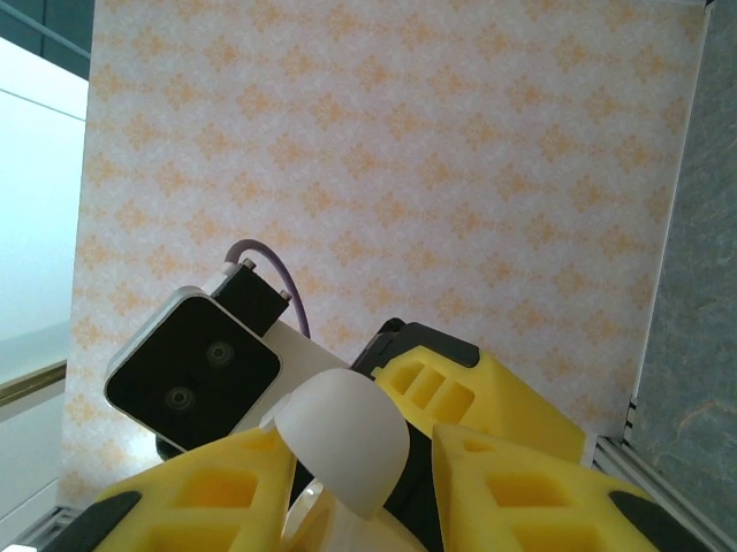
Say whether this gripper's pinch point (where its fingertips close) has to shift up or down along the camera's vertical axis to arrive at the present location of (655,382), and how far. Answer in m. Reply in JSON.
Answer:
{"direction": "down", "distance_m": 0.118}

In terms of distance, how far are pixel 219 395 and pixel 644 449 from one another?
0.68m

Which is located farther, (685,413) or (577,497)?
(685,413)

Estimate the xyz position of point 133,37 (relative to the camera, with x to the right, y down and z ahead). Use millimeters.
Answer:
(-396, -388, 736)

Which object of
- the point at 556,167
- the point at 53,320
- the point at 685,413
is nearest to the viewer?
the point at 685,413

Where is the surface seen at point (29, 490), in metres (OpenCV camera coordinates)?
(-1.570, 0.998, 2.039)

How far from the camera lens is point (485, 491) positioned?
0.07 m

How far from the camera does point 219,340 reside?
0.469ft

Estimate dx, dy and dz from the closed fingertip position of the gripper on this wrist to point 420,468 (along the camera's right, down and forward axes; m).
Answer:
(0.015, 0.029, 0.052)

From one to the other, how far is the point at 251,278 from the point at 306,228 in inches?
23.56

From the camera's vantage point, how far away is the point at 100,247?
768mm

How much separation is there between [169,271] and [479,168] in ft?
1.79

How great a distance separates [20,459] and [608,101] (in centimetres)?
260.5

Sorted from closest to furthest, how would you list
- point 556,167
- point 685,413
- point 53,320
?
point 685,413, point 556,167, point 53,320

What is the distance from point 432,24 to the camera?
2.340ft

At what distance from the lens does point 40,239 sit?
6.456 ft

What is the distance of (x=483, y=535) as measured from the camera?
0.06 m

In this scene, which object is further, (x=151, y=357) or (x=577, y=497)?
(x=151, y=357)

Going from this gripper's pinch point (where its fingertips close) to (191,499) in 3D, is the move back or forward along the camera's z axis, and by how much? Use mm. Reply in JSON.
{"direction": "back", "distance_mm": 22}

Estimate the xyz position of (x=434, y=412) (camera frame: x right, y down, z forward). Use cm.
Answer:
(1.5, 3.4, 11.0)

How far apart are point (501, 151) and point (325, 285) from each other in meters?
0.36

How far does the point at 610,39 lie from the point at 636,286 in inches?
15.61

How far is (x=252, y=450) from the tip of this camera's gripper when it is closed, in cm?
2.7

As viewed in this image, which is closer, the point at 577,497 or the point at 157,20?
the point at 577,497

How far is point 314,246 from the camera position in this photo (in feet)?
2.46

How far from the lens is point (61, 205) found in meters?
2.04

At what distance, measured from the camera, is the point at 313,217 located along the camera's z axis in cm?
74.5
